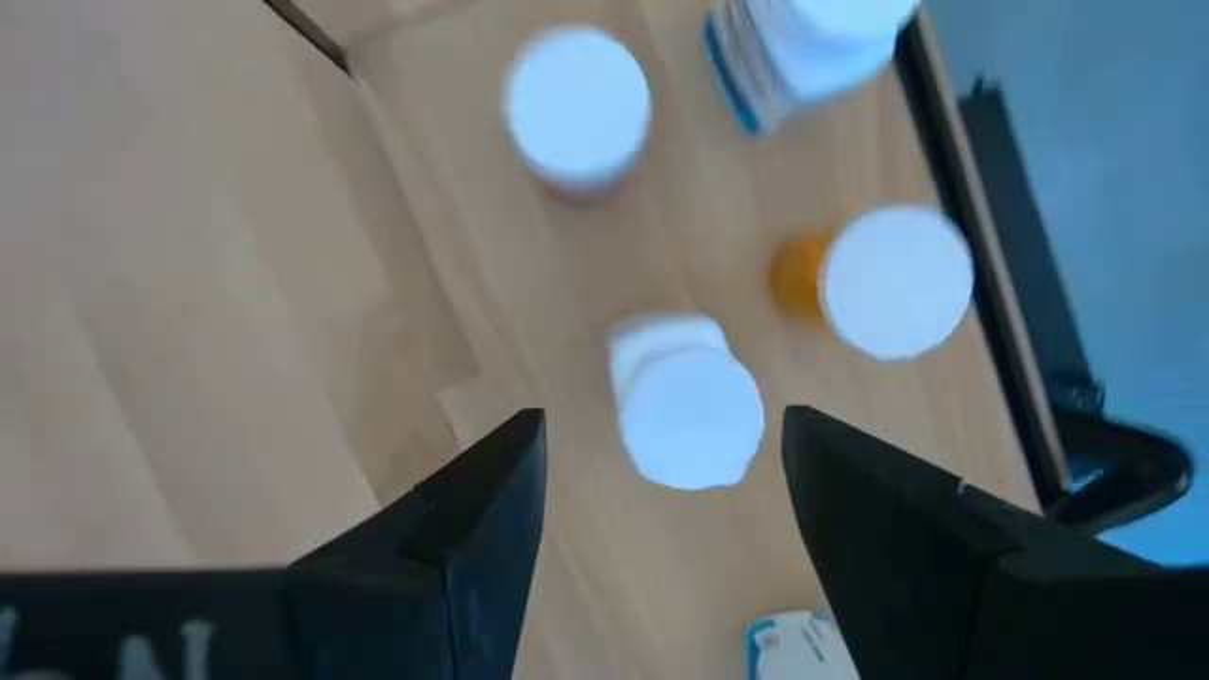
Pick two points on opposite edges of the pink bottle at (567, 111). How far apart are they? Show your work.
Real size: about 3.8 cm
Opposite edges: (513, 139), (643, 74)
Size in pixels = sqrt((643 - 513)^2 + (139 - 74)^2) = 145 px
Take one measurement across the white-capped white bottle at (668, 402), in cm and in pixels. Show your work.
Real size: about 3.8 cm
Opposite edges: (617, 410), (757, 390)
Size in pixels = sqrt((757 - 617)^2 + (410 - 390)^2) = 141 px
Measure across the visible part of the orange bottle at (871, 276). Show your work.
Real size: about 4.3 cm
Opposite edges: (852, 222), (901, 357)
Size in pixels = sqrt((901 - 852)^2 + (357 - 222)^2) = 144 px
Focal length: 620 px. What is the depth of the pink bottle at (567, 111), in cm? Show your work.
Depth = focal length * real size / size in pixels = 620 * 3.8 / 145 = 16.2 cm
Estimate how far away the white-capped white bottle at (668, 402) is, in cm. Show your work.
Depth = focal length * real size / size in pixels = 620 * 3.8 / 141 = 16.7 cm
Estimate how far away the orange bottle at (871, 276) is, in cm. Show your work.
Depth = focal length * real size / size in pixels = 620 * 4.3 / 144 = 18.5 cm
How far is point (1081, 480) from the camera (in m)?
0.29
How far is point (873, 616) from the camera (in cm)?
7.8
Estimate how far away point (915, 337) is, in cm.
18.2
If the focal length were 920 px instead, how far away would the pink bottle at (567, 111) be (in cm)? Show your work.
Depth = focal length * real size / size in pixels = 920 * 3.8 / 145 = 24.1 cm
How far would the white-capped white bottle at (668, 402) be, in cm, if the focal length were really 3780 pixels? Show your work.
Depth = focal length * real size / size in pixels = 3780 * 3.8 / 141 = 101.9 cm
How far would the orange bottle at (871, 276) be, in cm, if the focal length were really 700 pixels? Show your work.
Depth = focal length * real size / size in pixels = 700 * 4.3 / 144 = 20.9 cm
